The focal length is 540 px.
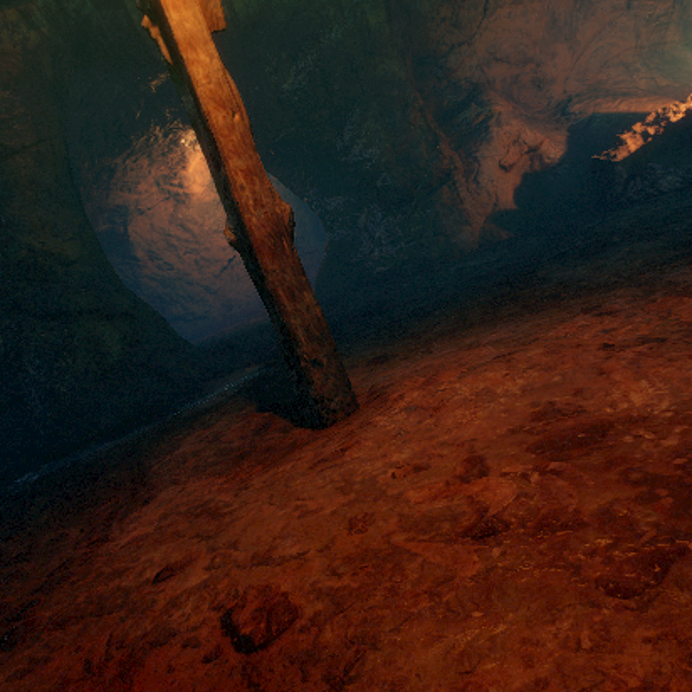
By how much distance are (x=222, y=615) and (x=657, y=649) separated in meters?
1.26

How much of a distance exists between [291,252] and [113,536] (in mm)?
1904

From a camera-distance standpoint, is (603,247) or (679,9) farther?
(679,9)

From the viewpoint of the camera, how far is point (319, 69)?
849cm

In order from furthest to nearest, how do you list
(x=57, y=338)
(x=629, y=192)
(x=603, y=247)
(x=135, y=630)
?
(x=629, y=192) > (x=57, y=338) > (x=603, y=247) > (x=135, y=630)

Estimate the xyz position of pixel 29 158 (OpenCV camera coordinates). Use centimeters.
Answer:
(-378, -224, 598)

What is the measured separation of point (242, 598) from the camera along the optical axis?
1877 millimetres

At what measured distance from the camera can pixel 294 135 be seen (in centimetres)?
991

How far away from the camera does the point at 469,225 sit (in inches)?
371

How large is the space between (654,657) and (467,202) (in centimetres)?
904

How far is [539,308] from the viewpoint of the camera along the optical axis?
4.42 m

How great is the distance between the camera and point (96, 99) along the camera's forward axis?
879 centimetres

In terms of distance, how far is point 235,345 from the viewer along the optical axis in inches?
310

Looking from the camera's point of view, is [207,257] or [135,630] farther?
[207,257]

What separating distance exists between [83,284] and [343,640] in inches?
236

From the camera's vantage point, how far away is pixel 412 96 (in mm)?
9158

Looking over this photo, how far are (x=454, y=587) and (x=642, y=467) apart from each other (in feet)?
2.44

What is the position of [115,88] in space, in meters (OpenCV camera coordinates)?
(-4.04, -4.50, 8.79)

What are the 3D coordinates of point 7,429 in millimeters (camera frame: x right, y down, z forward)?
(-4361, 1061, 6627)

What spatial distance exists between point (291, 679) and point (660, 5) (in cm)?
1358

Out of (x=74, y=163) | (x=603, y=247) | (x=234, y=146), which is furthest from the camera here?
(x=74, y=163)

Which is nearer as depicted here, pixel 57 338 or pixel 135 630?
pixel 135 630

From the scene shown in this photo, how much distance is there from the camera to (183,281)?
1585 cm
